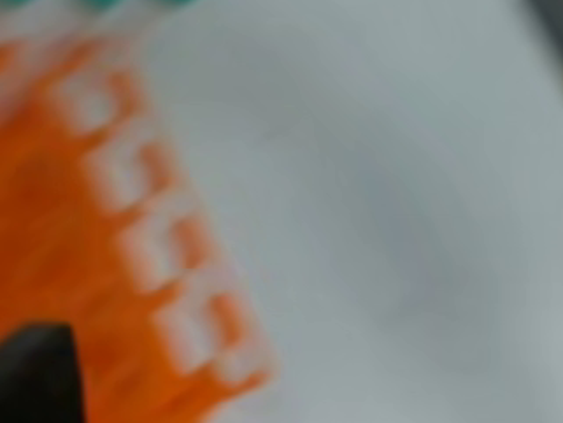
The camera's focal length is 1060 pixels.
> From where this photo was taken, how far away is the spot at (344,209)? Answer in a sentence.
Measured from the camera, the spot at (344,209) is 0.624 meters away.
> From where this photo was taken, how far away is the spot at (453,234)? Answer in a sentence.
Measured from the camera, the spot at (453,234) is 0.664 meters away.
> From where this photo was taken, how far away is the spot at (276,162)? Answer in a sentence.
Measured from the camera, the spot at (276,162) is 0.613 meters away.
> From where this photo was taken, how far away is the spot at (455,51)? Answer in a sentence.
Measured from the camera, the spot at (455,51) is 0.765 meters away.
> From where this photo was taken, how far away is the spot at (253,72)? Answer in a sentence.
Measured from the camera, the spot at (253,72) is 0.640 meters away.
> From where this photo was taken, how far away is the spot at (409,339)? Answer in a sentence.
Measured from the camera, the spot at (409,339) is 0.600 meters away.
